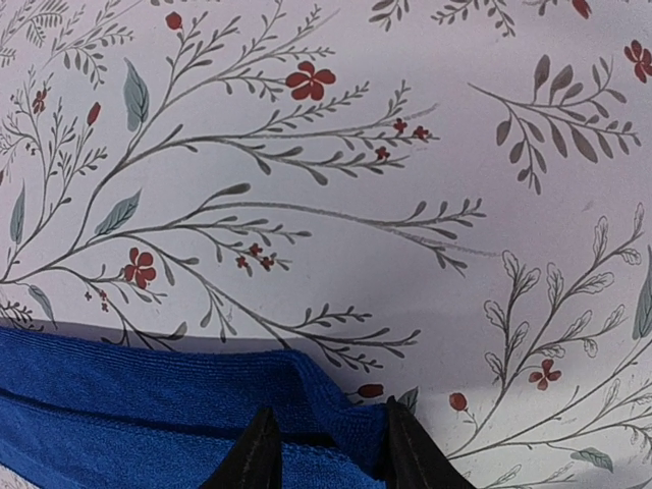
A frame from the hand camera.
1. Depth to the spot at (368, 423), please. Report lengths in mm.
~95 millimetres
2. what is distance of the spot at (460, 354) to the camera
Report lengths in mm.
~103 millimetres
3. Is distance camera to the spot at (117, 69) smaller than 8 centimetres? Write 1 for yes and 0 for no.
0
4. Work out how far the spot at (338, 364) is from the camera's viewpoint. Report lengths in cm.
~10.9 centimetres
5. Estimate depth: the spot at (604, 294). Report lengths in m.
~0.093 metres
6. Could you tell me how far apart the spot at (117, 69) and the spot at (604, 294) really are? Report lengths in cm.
~20.3 centimetres
